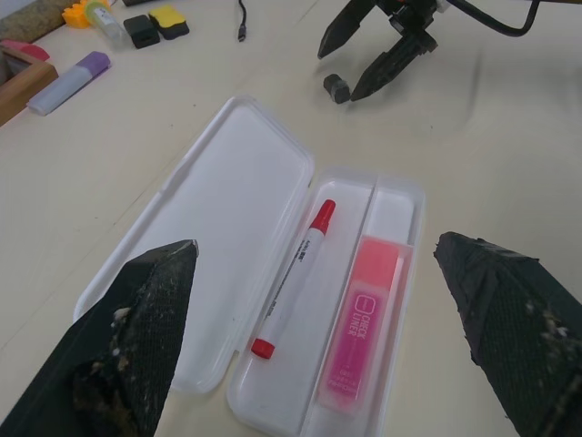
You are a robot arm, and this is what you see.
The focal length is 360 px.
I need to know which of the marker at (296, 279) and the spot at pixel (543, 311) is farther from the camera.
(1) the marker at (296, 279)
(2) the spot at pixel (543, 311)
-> 1
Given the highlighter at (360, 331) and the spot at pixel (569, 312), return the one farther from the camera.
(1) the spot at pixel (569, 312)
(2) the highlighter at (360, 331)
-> 2
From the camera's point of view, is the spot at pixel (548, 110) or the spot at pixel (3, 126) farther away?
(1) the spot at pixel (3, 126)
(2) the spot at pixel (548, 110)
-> 1
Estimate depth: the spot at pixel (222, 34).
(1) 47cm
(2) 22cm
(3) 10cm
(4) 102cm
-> 1
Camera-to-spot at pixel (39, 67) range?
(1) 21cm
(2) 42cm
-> 2
